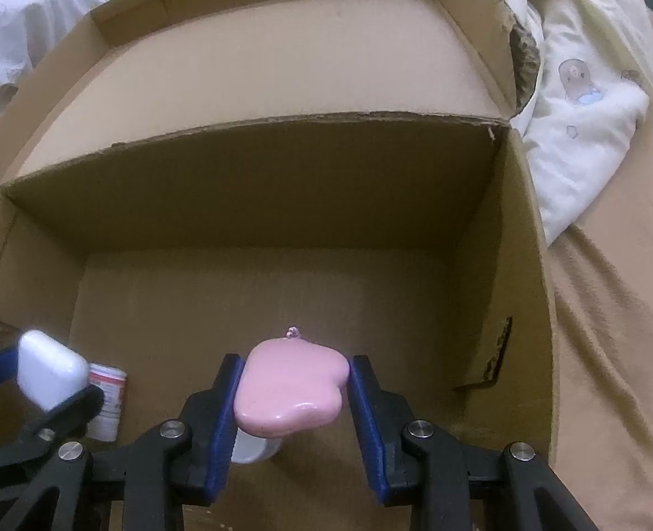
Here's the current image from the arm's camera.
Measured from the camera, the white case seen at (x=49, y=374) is 121 millimetres away.
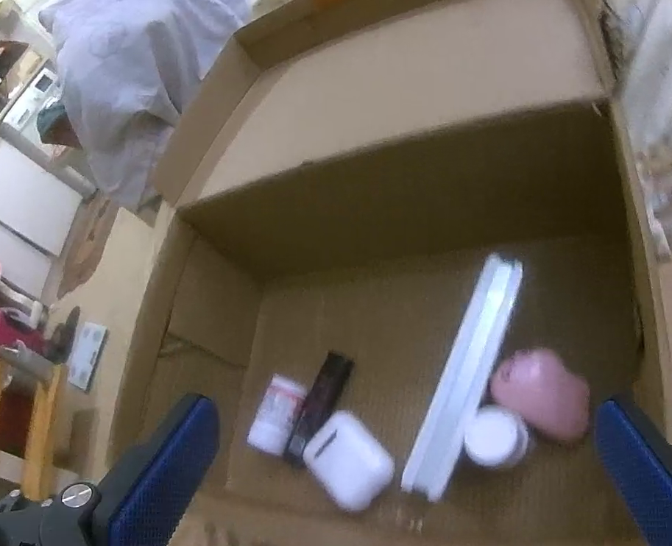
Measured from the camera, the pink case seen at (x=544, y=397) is 187 millimetres away.
